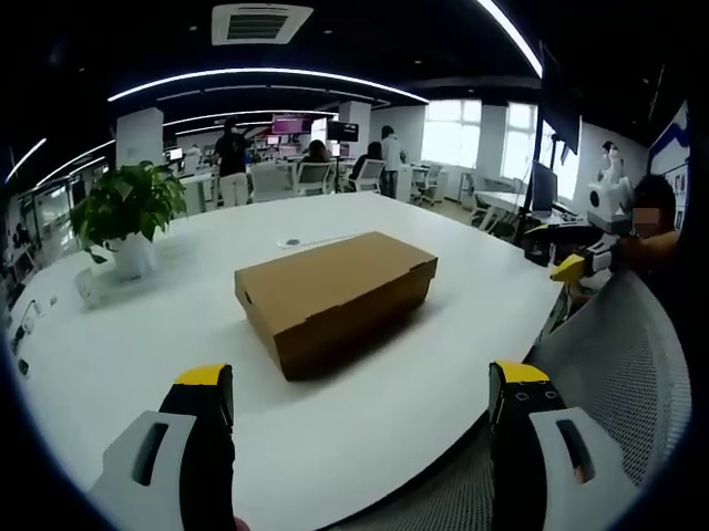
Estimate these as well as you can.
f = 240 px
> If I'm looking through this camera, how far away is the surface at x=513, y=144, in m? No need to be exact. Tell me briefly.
From the viewpoint of this photo, the surface at x=513, y=144 is 3.66 meters away.
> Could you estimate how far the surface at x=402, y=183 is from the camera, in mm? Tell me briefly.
The surface at x=402, y=183 lies at roughly 4196 millimeters from the camera.
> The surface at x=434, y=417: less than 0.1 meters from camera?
No.
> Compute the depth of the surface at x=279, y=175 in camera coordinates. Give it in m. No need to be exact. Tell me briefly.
The surface at x=279, y=175 appears at a camera distance of 2.13 meters.
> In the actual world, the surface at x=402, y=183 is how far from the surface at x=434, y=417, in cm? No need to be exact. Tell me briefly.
The distance of the surface at x=402, y=183 from the surface at x=434, y=417 is about 437 centimeters.
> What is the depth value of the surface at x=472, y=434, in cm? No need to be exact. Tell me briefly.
In this image, the depth of the surface at x=472, y=434 is roughly 20 centimeters.
